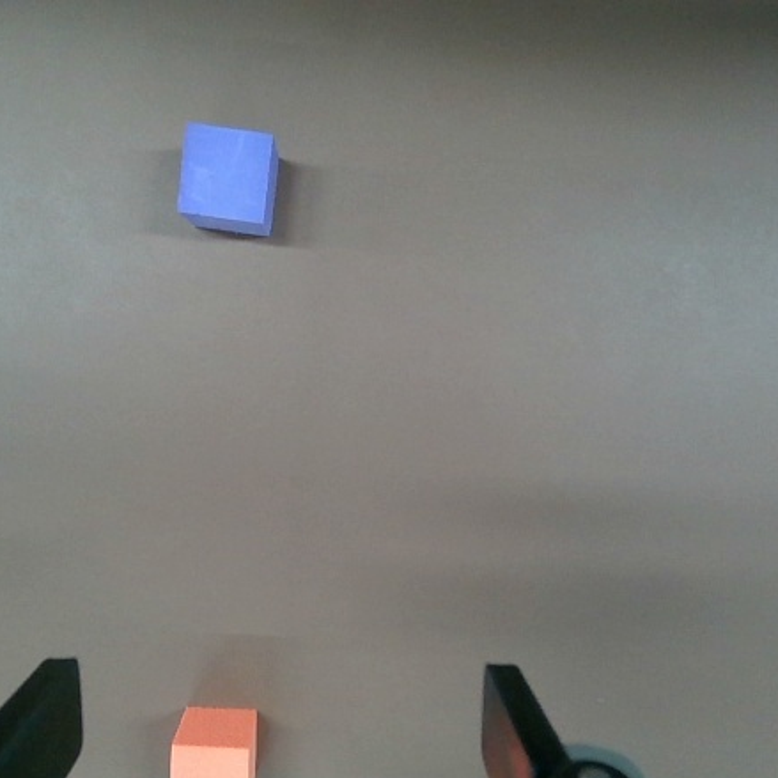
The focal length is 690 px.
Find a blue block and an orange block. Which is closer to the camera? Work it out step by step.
Blue block: pixel (229, 172), depth ≈ 46.5 cm
Orange block: pixel (213, 743), depth ≈ 53.2 cm
Depths: 46.5 < 53.2
Closer: blue block
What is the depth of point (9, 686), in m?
0.574
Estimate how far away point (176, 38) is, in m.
0.509
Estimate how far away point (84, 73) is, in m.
0.511
